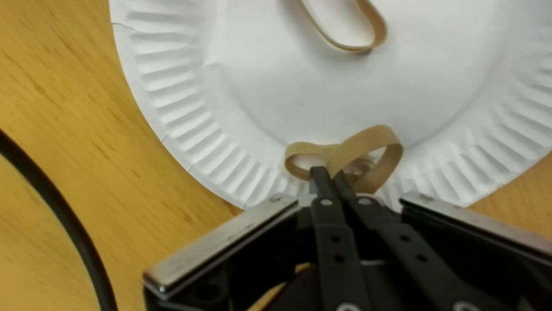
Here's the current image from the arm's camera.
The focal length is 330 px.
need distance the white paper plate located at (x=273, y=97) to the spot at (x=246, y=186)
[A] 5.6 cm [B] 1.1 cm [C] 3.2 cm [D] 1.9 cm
[A]
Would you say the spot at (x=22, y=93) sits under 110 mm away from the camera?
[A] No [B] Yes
[A]
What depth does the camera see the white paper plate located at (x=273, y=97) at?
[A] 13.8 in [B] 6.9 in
[B]
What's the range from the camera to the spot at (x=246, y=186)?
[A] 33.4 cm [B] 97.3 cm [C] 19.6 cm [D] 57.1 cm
[C]
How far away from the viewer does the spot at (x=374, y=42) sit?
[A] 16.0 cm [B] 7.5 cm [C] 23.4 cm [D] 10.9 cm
[A]
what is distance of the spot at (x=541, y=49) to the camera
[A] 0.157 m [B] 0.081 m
[A]
